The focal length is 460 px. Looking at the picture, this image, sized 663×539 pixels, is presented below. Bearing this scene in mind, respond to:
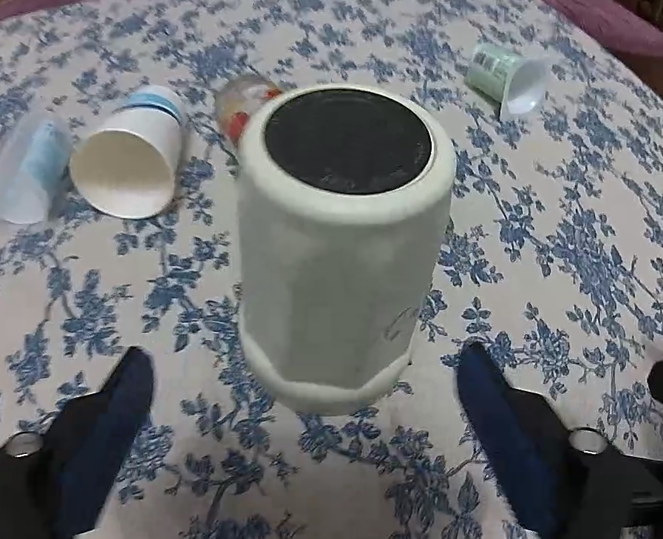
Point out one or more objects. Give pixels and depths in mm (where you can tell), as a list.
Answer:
- flowered tablecloth [602, 245]: 298 mm
- pale grey-green cup [344, 245]: 126 mm
- clear plastic cup [26, 171]
- white paper cup [126, 165]: 259 mm
- small green-and-white cup [508, 78]: 346 mm

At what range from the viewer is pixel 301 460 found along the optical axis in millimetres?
204

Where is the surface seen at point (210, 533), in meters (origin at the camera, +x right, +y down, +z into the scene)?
(-0.053, 0.121, 0.176)

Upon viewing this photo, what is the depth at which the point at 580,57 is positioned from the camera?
49.7 centimetres

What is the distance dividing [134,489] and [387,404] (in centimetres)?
13.3

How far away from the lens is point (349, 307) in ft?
0.488

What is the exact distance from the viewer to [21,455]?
68mm

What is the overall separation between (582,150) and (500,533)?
1.088 ft

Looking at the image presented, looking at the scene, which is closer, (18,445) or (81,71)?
(18,445)

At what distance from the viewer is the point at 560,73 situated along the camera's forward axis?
0.456m

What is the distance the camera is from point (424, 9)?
0.530 metres

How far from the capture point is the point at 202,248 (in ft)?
0.897

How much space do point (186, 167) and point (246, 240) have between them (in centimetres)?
19.4

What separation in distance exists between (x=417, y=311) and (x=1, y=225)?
0.296 metres

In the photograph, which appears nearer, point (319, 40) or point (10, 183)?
point (10, 183)

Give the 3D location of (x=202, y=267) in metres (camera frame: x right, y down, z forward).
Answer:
(-0.077, -0.001, 0.265)

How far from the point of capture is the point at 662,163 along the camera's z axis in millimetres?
370

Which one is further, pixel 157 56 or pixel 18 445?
pixel 157 56
